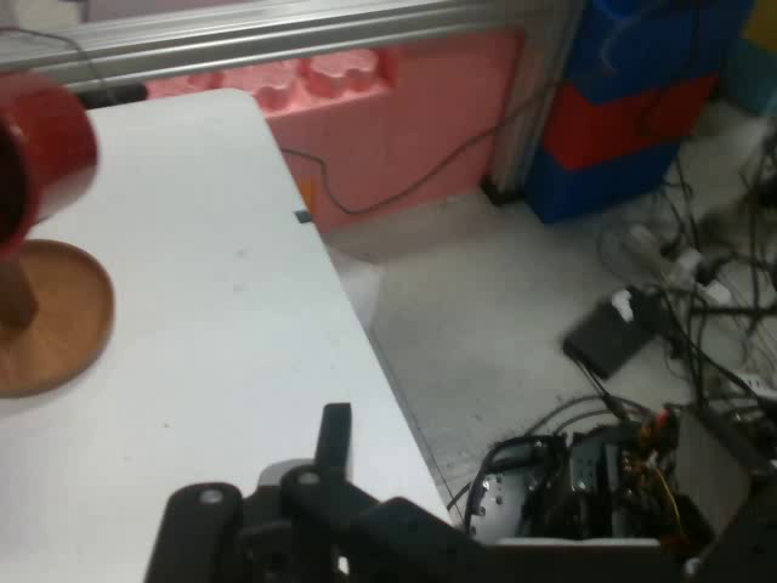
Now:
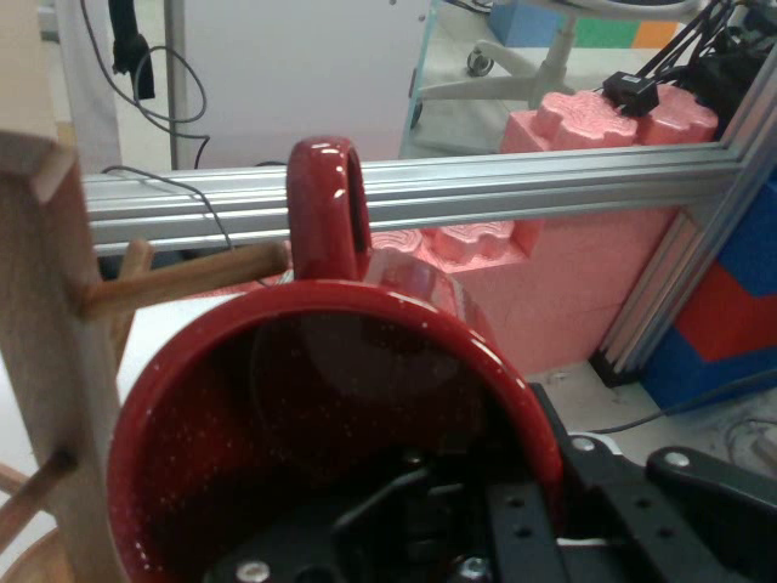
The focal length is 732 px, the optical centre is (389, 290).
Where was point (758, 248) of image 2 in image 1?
[593, 60]
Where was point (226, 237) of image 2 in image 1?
[102, 79]
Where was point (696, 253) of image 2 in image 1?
[544, 71]
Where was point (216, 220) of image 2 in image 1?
[89, 64]
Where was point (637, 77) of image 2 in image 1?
out of view
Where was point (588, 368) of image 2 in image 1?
[479, 192]
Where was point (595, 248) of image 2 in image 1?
[456, 75]
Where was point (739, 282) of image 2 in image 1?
[584, 94]
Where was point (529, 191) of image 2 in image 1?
[366, 20]
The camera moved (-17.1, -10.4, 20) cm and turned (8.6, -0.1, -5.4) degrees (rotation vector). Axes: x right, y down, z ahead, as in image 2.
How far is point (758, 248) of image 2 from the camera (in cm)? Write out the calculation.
In image 1: (593, 60)
Lens distortion: small
Without the rotation = (593, 60) rotated by (-8.6, 0.1, 5.4) degrees = (603, 195)
Disparity in x = 603 - 758 = -155 px
Pixels from centre = 603 - 389 = 214 px
Depth = (focal length × move right - pixels from centre × move ahead) / disparity = (732 × (-17.1) - 214 × 20) / (-155) = (-12517.2 - 4280) / (-155) = -16797.2 / (-155) = 108.4 cm
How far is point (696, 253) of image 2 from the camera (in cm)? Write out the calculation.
In image 1: (544, 71)
Lens distortion: small
Without the rotation = (544, 71) rotated by (-8.6, 0.1, 5.4) degrees = (555, 201)
Disparity in x = 555 - 696 = -141 px
Pixels from centre = 555 - 389 = 166 px
Depth = (focal length × move right - pixels from centre × move ahead) / disparity = (732 × (-17.1) - 166 × 20) / (-141) = (-12517.2 - 3320) / (-141) = -15837.2 / (-141) = 112.3 cm
